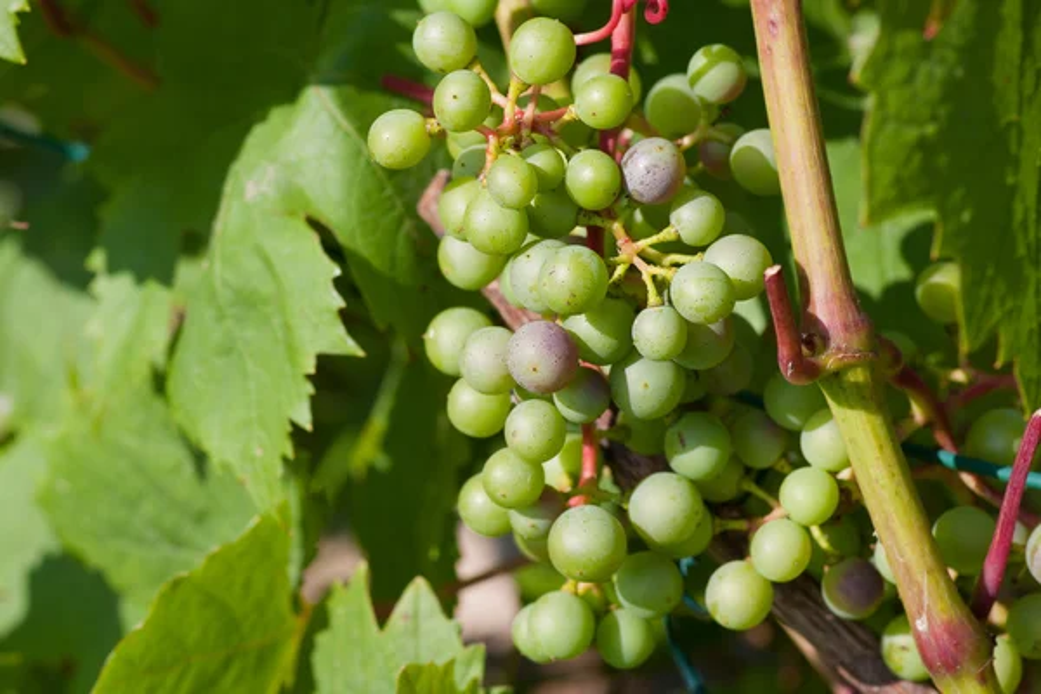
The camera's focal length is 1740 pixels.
What's the minimum gripper opening that fits around the green grape near (665, 509) in m? Leave out the unit.
=> 0.013
What does the unripe grape near (587, 543) measure across in m? Leave out the unit.
=> 0.013
Any idea how wide the purple-tinged grape near (542, 356) is in m? Leave out the unit.
=> 0.012
The green grape near (665, 509) from the grape stem near (1007, 521), distance in m? Leave out the unit.
=> 0.056
How far does the purple-tinged grape near (542, 356) lie from the point of view of this shot in m? Leave out the unit.
=> 0.283
How far is the unripe grape near (587, 543) from where the picture was taken in m? Leave out the unit.
=> 0.290
